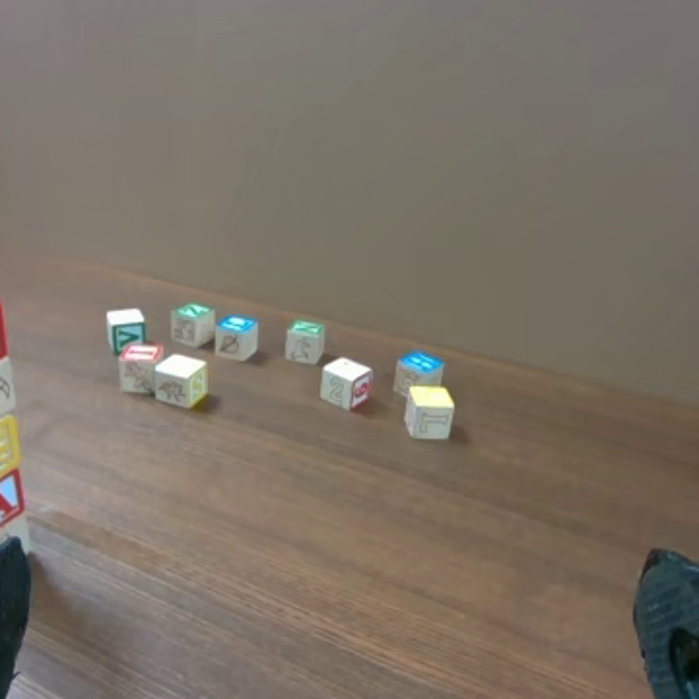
For alignment with the pale wooden cube @ (181,369), the direction of travel is left.
Counting only the direction the gripper points, the pale wooden cube @ (181,369) is ahead of the jaw tips by 37 cm.
